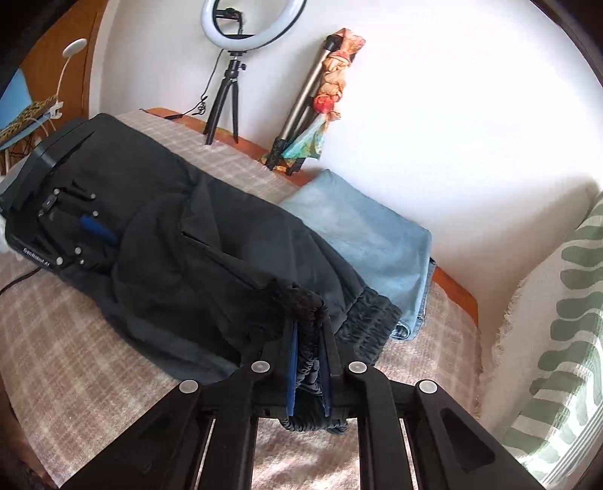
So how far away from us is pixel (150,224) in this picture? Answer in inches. 9.1
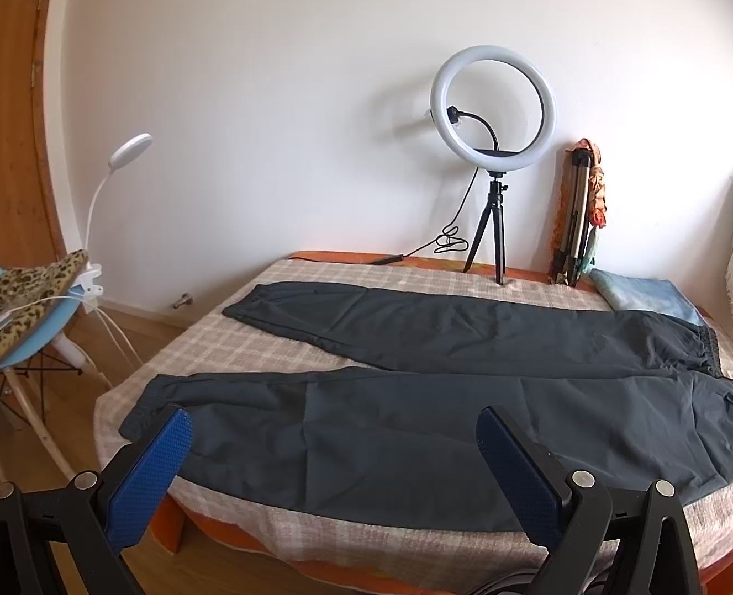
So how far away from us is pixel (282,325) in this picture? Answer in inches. 19.7
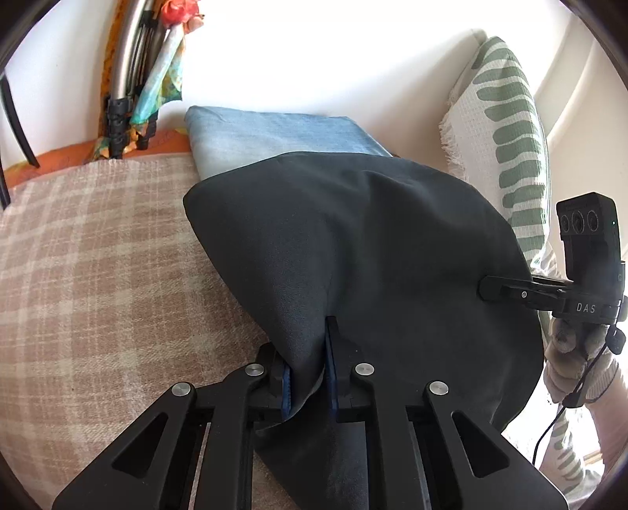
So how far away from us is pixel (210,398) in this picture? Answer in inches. 2.5
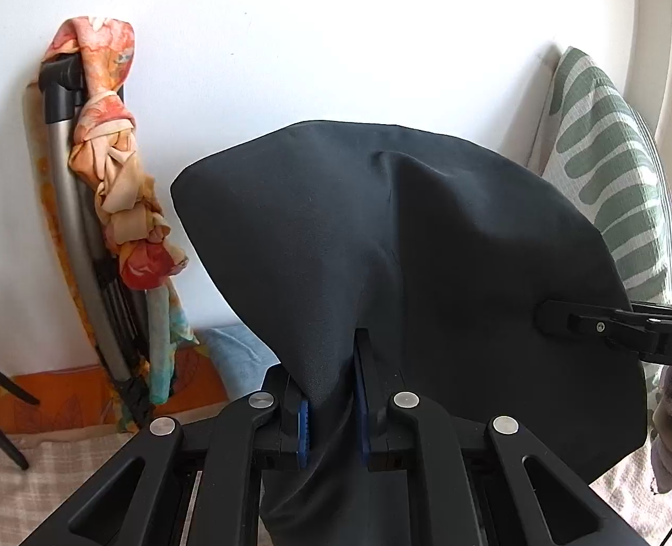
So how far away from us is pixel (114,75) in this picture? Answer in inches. 4.9
